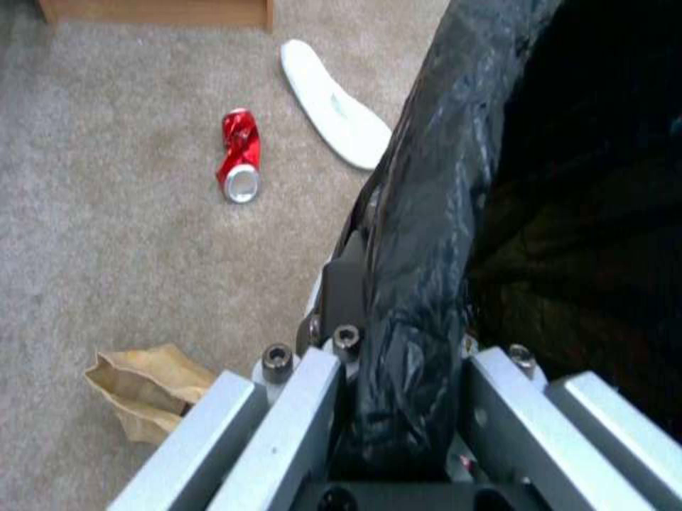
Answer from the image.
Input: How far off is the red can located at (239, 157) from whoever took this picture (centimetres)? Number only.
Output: 53.8
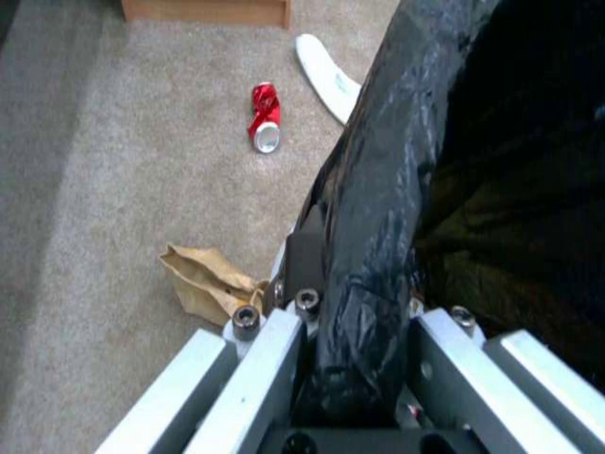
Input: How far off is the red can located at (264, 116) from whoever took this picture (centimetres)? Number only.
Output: 61.7
